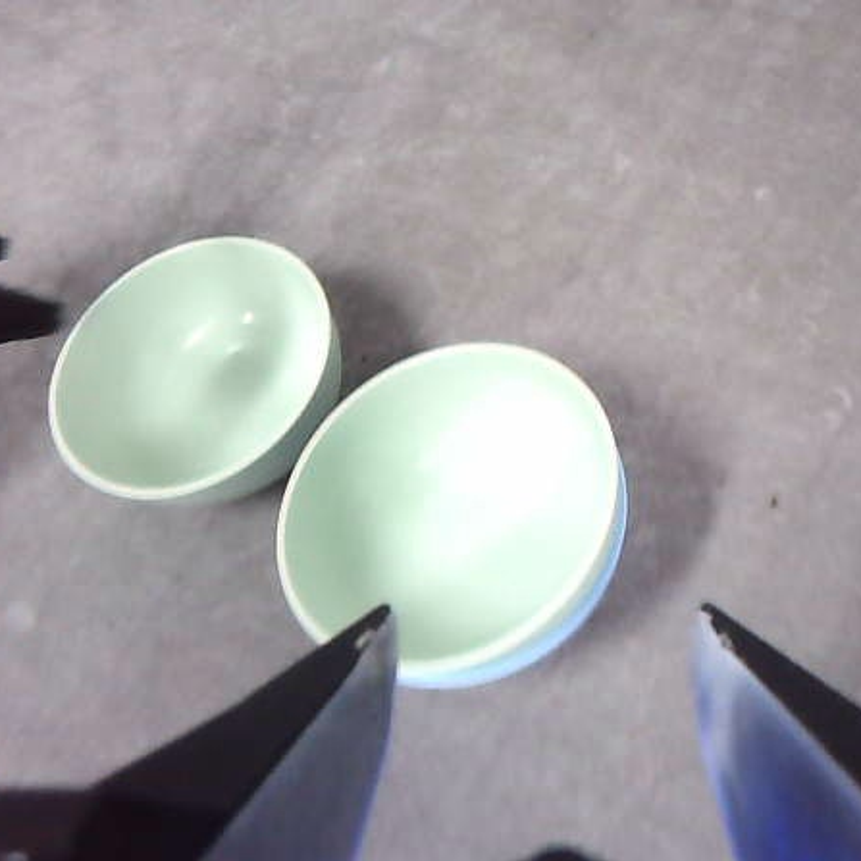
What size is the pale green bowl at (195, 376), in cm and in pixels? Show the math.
Actual span: about 13.3 cm
Edge pixels: (54, 368), (339, 368)
Apparent span = 339 - 54 = 285 px
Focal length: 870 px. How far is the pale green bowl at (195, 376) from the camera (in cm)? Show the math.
Depth = focal length * actual span / apparent span = 870 * 13.3 / 285 = 40.6 cm
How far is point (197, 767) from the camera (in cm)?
8.4
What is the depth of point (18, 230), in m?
0.535
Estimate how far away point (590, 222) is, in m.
0.451
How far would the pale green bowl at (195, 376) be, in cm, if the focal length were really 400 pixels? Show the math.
Depth = focal length * actual span / apparent span = 400 * 13.3 / 285 = 18.7 cm
